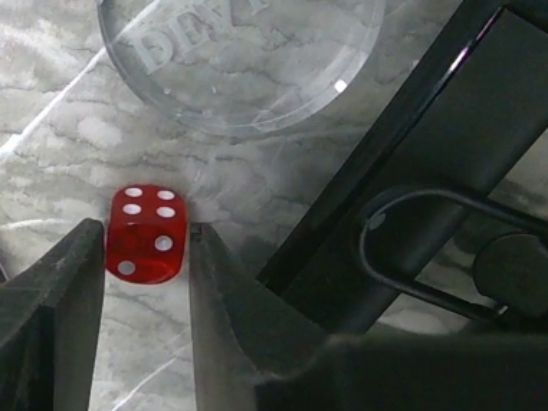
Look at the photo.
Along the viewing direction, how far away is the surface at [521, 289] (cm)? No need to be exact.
15 cm

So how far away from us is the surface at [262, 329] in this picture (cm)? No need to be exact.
8 cm

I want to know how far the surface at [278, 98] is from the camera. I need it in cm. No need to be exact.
14 cm

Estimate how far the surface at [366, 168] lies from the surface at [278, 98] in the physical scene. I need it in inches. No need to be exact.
1 in

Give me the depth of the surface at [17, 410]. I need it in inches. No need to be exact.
3 in

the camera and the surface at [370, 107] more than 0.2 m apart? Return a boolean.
false

